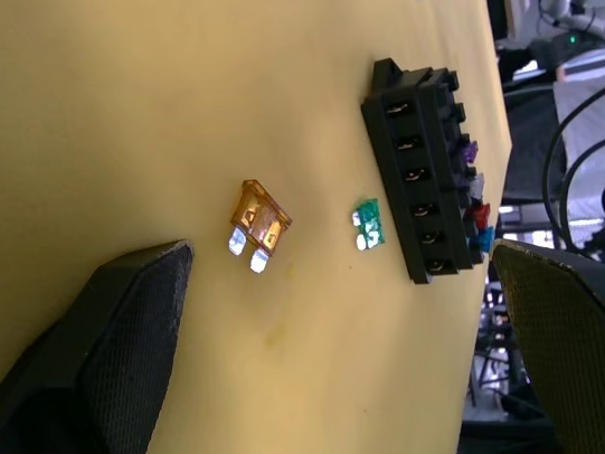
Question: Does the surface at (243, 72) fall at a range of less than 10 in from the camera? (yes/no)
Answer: yes

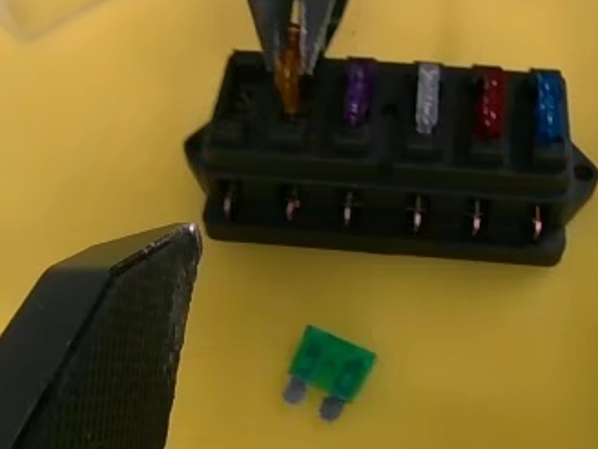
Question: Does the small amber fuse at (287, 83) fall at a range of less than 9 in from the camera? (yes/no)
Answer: yes

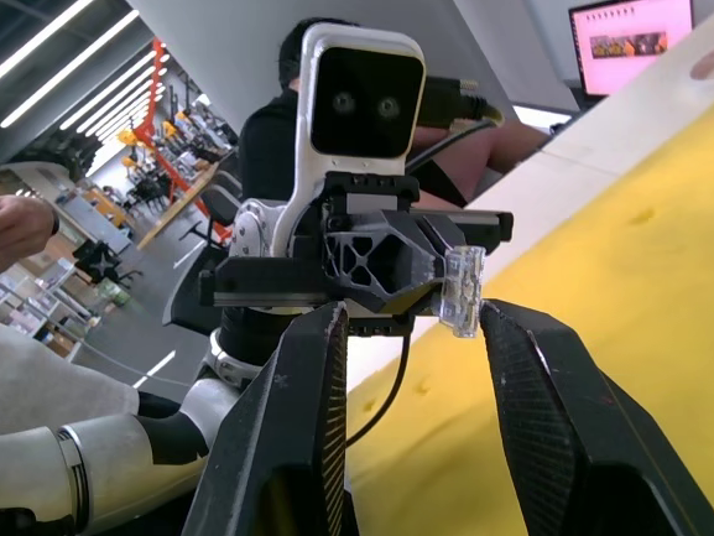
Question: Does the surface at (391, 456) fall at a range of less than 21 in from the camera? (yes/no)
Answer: yes

